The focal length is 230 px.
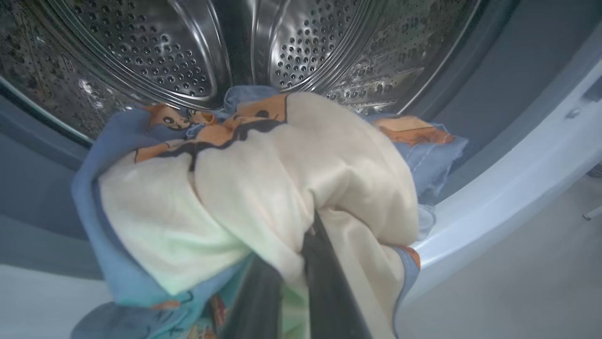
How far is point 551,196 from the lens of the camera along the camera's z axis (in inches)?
6.45

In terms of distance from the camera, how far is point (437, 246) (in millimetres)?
193

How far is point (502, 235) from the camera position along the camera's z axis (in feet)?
0.595

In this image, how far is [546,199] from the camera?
0.542 ft

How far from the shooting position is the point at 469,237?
7.33 inches

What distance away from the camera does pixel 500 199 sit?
17.4 cm

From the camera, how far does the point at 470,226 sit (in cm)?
18.4
